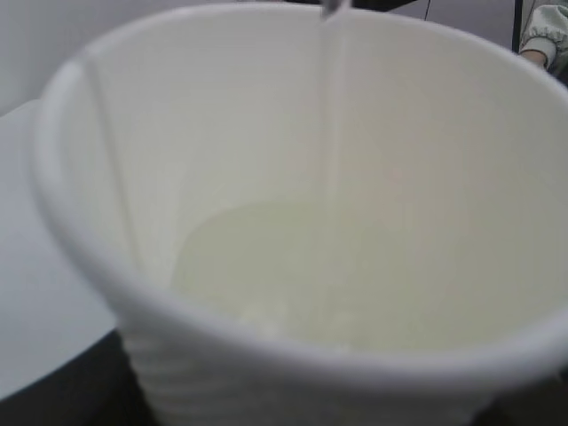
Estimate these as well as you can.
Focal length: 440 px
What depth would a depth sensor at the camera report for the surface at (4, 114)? 57.8 centimeters.
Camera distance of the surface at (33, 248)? 37.4 centimeters.
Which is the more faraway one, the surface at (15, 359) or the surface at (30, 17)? The surface at (30, 17).
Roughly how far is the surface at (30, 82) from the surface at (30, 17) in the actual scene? 8.4 centimeters.
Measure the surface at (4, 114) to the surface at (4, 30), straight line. 10.6 centimeters.
